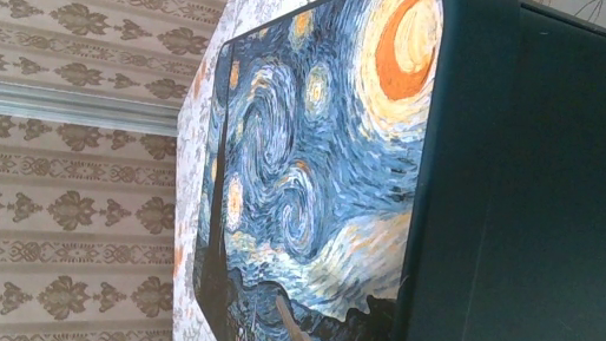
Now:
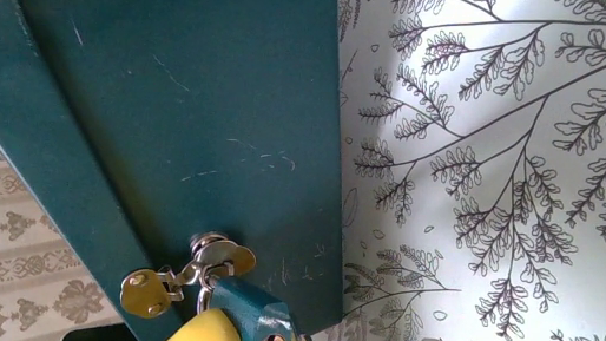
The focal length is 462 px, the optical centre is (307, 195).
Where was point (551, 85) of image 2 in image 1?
out of view
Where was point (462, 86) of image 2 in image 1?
out of view
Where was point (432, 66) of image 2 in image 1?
out of view
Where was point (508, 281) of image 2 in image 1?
out of view
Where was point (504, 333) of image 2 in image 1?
out of view
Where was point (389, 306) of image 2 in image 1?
out of view
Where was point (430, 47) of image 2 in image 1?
out of view
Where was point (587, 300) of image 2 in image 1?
out of view
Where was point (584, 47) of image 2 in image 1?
out of view
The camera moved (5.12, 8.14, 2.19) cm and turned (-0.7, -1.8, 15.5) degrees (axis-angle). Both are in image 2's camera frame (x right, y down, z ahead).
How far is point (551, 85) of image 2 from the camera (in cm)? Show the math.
Match in image 1: out of view, so can't triangulate
Depth ≈ 9.5 cm
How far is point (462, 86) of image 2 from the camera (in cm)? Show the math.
Match in image 1: out of view, so can't triangulate
Depth ≈ 11.7 cm
